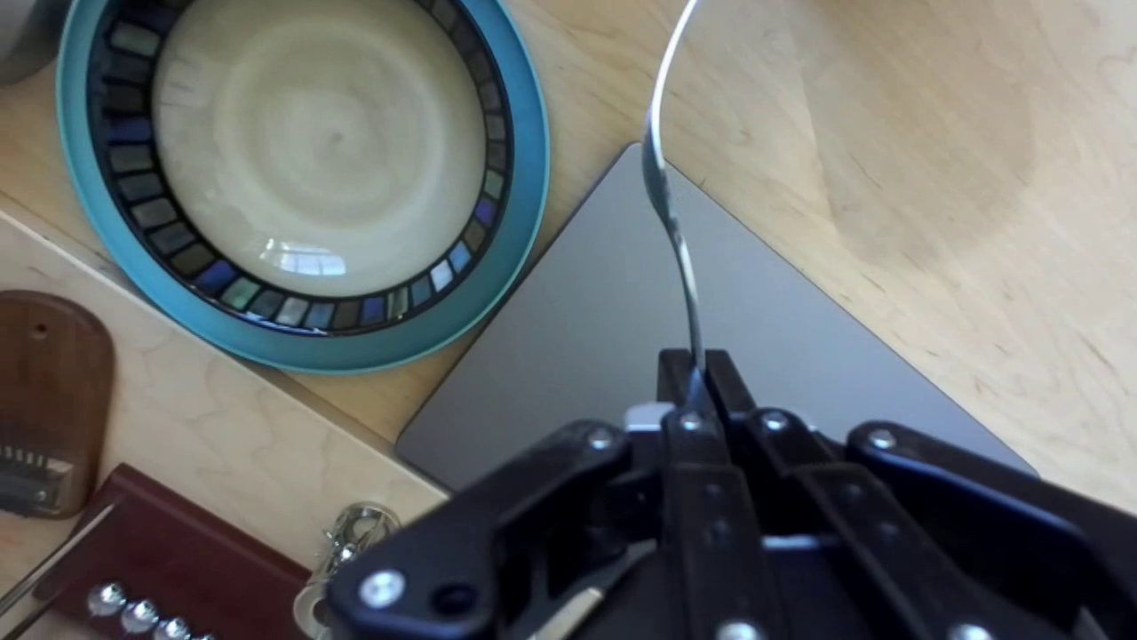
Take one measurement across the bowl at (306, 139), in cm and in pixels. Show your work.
True span ~ 26.1 cm
Opposite edges: (75, 186), (546, 186)
Span in the image = 546 - 75 = 471 px
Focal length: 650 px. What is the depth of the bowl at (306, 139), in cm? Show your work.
Distance = focal length * true span / span in the image = 650 * 26.1 / 471 = 36.0 cm
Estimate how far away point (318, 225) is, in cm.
37.2
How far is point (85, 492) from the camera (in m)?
0.415
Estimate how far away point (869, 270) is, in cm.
40.6
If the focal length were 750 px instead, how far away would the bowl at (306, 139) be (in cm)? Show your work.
Distance = focal length * true span / span in the image = 750 * 26.1 / 471 = 41.6 cm
